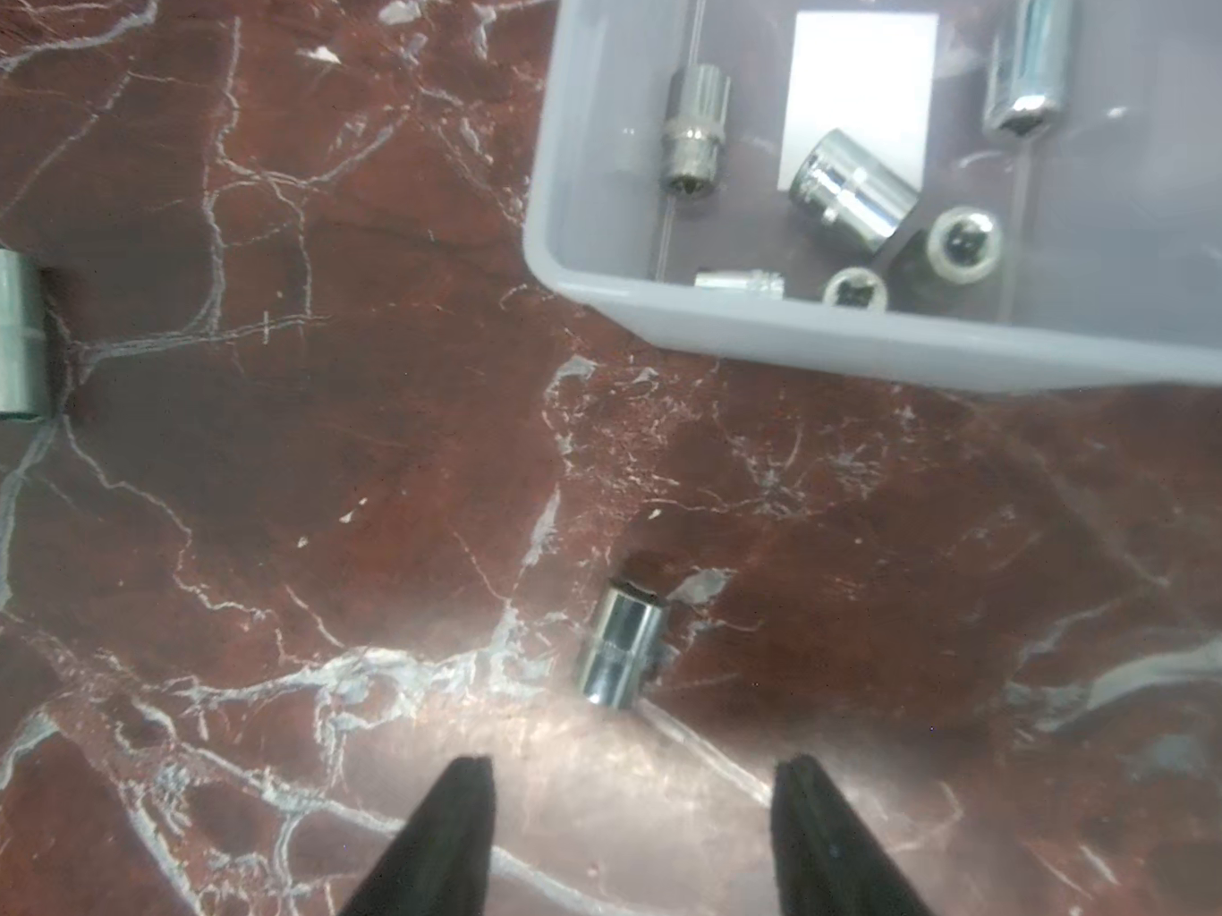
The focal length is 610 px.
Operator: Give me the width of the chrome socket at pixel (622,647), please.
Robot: roughly 0.7 inches
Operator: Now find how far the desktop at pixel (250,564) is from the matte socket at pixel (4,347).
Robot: roughly 3.8 inches
